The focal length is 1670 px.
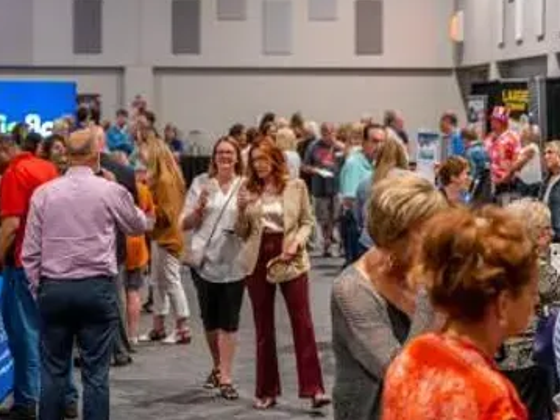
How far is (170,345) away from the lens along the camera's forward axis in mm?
11564

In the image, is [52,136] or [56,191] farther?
[52,136]

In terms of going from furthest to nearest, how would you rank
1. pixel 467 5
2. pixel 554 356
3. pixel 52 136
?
pixel 467 5 > pixel 52 136 > pixel 554 356

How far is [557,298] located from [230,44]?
65.0ft

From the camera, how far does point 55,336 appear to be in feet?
23.6

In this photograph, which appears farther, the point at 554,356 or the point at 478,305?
the point at 554,356

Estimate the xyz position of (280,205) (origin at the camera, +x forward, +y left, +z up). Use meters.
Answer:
(9.17, 0.00, 0.03)

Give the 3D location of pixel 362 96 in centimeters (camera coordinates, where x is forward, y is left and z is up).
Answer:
(2608, -128, 177)

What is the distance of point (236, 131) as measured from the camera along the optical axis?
16.3 metres

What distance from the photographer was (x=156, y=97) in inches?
1022

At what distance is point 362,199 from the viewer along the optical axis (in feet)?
39.3

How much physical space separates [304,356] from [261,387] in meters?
0.30

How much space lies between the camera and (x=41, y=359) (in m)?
7.39

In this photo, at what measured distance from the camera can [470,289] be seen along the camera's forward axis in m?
2.71

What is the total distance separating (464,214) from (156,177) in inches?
337

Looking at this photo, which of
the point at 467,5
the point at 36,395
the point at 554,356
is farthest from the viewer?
the point at 467,5

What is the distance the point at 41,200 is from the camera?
7202mm

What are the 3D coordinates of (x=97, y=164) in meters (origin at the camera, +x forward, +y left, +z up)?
(7.54, 0.83, 0.20)

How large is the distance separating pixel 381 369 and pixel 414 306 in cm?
17

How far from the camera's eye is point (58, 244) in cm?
712

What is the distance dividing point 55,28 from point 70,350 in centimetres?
1876

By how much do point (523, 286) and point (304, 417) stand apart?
628cm

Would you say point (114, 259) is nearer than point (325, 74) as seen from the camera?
Yes
